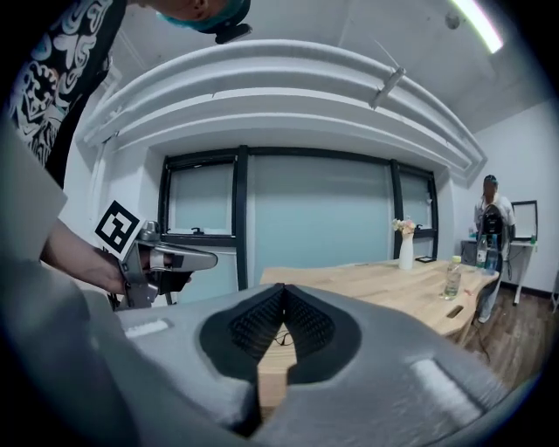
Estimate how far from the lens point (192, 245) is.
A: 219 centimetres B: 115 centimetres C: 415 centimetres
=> B
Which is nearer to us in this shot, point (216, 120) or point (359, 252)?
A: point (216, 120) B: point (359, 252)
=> A
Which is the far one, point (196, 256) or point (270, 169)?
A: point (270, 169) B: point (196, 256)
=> A
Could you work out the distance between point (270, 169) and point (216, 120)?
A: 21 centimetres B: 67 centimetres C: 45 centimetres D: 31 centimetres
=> B
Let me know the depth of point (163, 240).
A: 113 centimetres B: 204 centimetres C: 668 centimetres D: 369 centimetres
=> A
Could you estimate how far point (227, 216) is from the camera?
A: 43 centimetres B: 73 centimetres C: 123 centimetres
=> C
